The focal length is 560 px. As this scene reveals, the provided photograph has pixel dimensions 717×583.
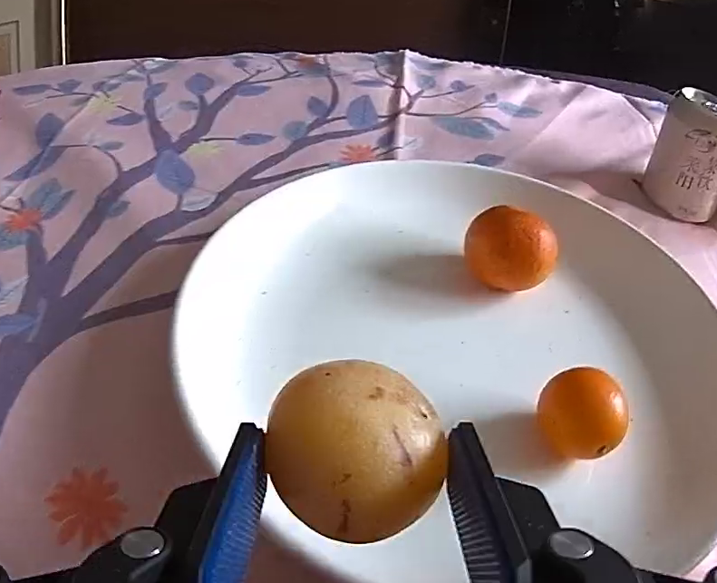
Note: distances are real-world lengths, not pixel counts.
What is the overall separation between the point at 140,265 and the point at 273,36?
87.5 centimetres

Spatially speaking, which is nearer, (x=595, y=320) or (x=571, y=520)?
(x=571, y=520)

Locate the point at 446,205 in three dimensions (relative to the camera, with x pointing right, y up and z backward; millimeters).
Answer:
(50, 49, -314)

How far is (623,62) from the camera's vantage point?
102.2cm

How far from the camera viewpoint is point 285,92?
43.7cm

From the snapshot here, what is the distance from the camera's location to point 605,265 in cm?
29.1

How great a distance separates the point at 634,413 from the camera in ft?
0.75

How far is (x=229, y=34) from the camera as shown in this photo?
0.98 m

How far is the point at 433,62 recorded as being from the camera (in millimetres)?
529

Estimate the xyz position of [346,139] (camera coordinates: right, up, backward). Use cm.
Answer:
(-0.8, 10.9, -39.1)

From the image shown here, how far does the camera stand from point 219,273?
0.24 meters

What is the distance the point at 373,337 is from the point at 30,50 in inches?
39.79

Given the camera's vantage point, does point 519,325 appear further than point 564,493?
Yes

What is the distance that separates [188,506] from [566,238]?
26.9 cm

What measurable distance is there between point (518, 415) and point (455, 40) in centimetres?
100.2

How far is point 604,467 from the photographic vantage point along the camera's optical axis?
0.21 meters

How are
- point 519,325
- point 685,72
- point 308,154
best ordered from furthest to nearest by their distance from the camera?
point 685,72 > point 308,154 > point 519,325

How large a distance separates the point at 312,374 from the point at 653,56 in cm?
122.3

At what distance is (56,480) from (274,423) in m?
0.13

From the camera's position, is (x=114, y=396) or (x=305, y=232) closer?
(x=114, y=396)

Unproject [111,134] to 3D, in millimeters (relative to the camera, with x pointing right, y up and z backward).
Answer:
(-184, 118, -376)

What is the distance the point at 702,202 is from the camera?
1.162 feet

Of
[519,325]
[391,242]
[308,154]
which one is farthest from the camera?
[308,154]
